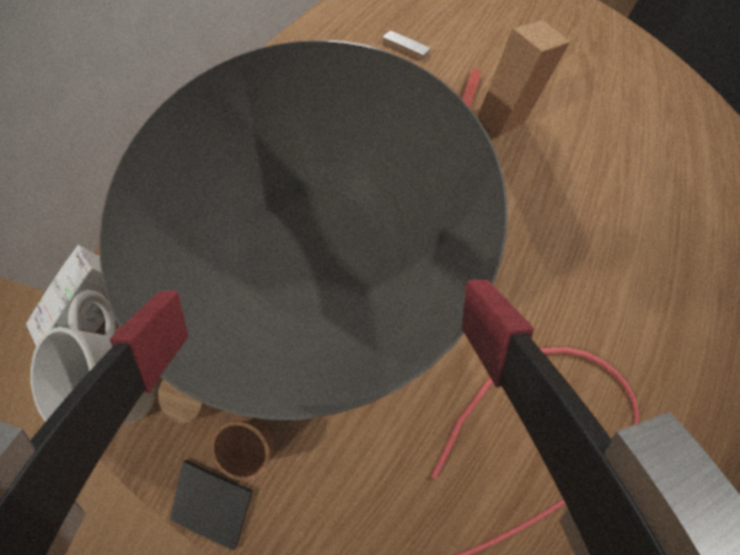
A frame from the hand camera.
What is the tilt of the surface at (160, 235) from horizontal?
~62 deg
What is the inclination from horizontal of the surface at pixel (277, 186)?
~44 deg
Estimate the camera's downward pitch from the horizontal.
~76 deg
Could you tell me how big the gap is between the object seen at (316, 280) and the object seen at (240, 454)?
~4.8 centimeters
